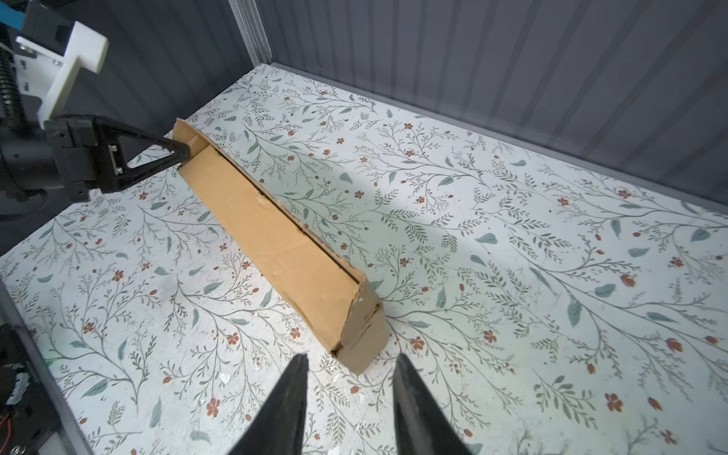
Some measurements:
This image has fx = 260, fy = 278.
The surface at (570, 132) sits 17.8 inches from the camera.
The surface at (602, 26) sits 13.5 inches from the camera.
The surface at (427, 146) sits 19.8 inches from the camera.
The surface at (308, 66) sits 28.3 inches from the camera.
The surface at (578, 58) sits 14.9 inches from the camera.
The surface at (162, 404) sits 12.7 inches from the camera.
